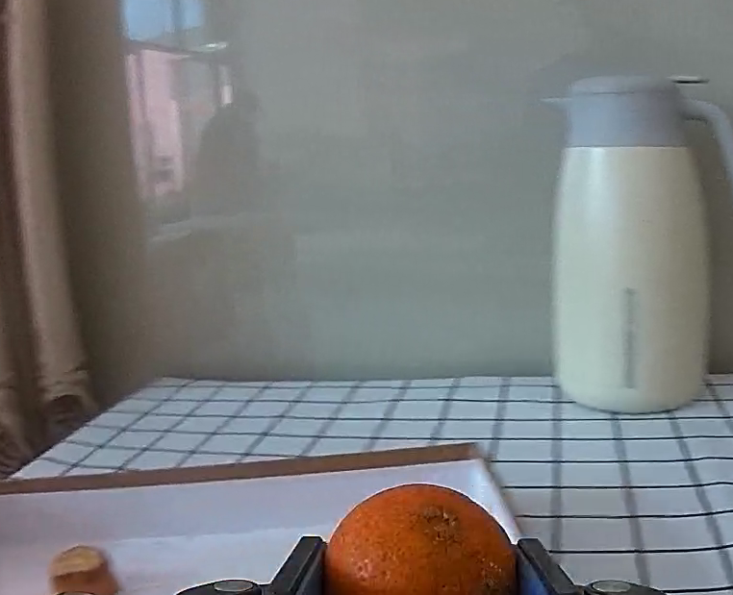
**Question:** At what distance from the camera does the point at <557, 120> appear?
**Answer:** about 0.645 metres

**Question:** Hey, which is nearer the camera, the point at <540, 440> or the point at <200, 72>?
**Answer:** the point at <540, 440>

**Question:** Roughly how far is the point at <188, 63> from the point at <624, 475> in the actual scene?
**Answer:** about 0.589 metres

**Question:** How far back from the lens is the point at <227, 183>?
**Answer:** about 0.739 metres

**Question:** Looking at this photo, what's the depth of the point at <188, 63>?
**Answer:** about 0.727 metres

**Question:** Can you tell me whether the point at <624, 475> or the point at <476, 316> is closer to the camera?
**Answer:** the point at <624, 475>

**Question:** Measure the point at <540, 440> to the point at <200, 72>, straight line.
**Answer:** about 0.506 metres

